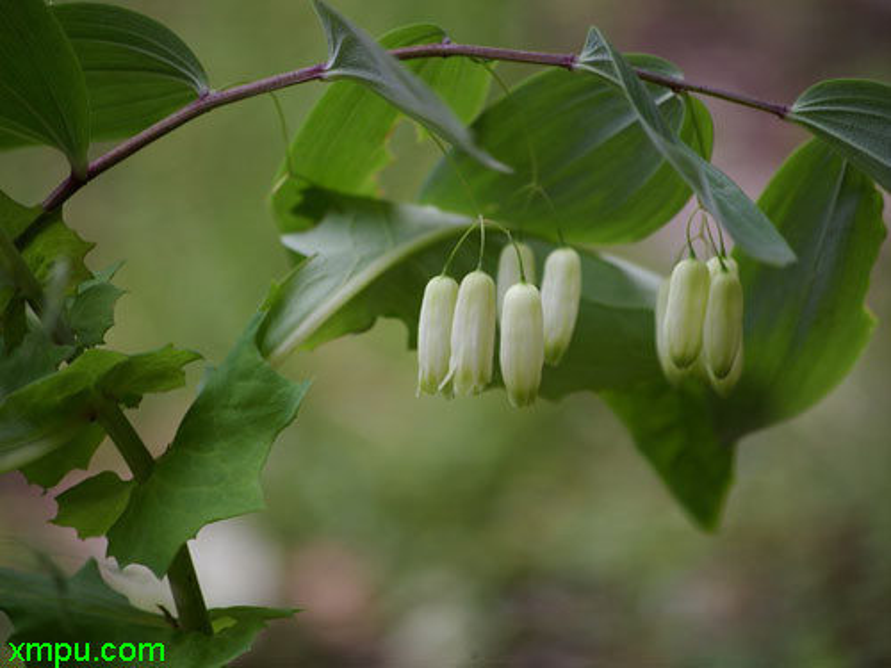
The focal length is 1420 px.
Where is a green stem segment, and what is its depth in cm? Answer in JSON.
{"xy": [182, 558], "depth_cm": 22.3}
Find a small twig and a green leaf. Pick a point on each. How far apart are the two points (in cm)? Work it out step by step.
Small twig: at (321, 70), depth: about 21.3 cm
Green leaf: at (417, 252), depth: about 27.2 cm
Gap in the image plane: about 2.7 cm
Depth gap = 27.2 - 21.3 = 5.9 cm
Straight-line distance = sqrt(gap in the image plane^2 + depth gap^2) = sqrt(2.7^2 + 5.9^2) = 6.5 cm
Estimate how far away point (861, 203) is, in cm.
25.8
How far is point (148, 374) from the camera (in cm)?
21.7
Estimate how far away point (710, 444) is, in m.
0.308
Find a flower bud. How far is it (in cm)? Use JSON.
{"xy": [473, 335], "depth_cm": 23.1}
